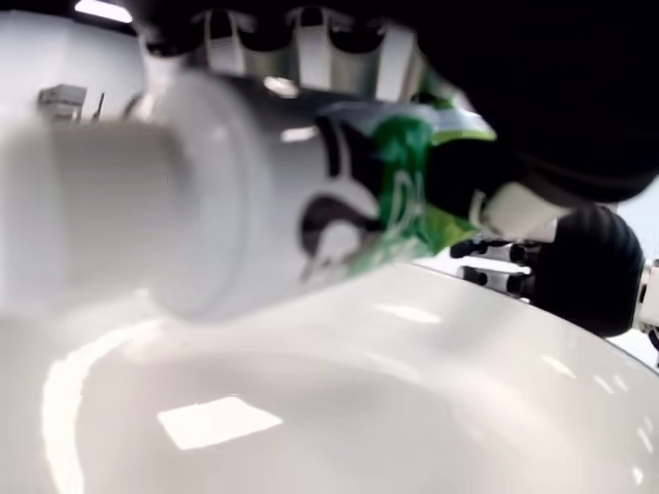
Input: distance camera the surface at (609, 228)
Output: Approx. 0.179 m
